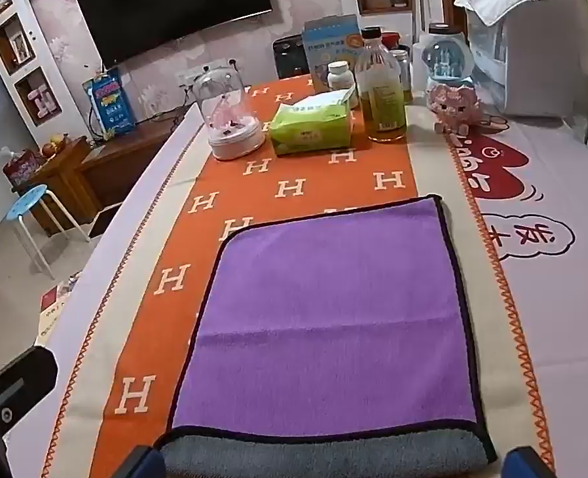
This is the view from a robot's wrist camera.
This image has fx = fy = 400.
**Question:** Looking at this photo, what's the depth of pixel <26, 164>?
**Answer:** 226.4 cm.

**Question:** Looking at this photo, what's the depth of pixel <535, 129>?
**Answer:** 64.3 cm.

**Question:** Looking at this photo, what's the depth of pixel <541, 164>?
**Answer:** 55.2 cm.

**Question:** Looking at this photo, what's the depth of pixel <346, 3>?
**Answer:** 193.6 cm.

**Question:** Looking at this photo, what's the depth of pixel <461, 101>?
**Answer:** 62.4 cm.

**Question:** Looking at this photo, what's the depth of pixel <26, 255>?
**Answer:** 251.7 cm.

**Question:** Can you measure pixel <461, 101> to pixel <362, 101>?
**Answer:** 16.9 cm.

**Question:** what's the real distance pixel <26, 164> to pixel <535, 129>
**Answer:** 279.3 cm.

